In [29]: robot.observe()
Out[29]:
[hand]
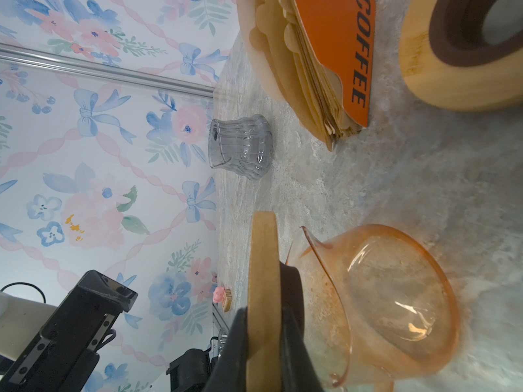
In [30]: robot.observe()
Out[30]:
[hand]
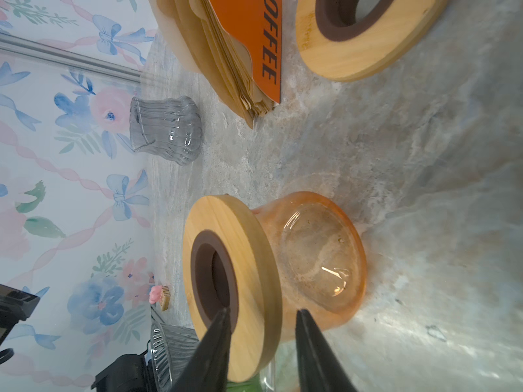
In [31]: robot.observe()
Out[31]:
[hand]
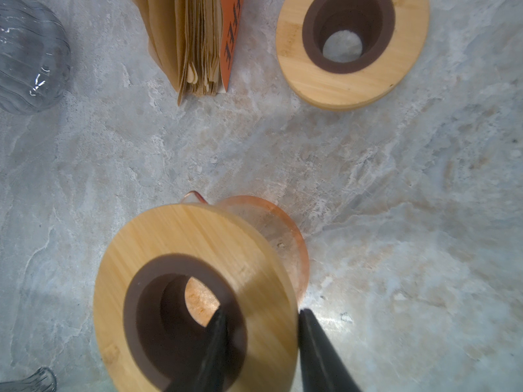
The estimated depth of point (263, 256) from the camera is 0.085 metres.
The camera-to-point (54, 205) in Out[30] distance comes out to 0.621 metres.
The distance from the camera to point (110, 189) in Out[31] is 0.231 metres.
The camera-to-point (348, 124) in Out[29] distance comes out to 0.187 metres.
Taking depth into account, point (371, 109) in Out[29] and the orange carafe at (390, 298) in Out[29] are 0.156 metres apart.
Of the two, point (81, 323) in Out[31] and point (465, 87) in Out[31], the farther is point (81, 323) in Out[31].
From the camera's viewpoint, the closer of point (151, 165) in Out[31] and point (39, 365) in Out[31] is point (151, 165) in Out[31].
